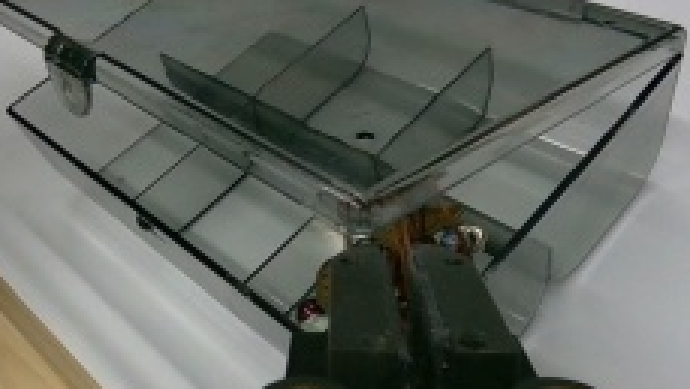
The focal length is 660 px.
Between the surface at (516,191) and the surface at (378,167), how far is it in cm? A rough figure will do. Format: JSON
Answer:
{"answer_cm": 12}
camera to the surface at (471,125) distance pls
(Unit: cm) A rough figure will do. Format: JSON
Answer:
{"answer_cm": 13}
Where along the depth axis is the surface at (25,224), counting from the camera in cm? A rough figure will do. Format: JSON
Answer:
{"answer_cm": 26}
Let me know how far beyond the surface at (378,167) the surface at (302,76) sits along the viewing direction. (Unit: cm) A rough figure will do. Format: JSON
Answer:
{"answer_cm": 5}
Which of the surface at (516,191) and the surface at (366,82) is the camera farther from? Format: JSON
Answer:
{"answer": "surface at (516,191)"}
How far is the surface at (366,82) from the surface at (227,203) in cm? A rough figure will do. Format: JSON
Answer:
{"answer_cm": 10}
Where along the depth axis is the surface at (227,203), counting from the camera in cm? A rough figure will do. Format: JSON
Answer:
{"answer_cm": 24}
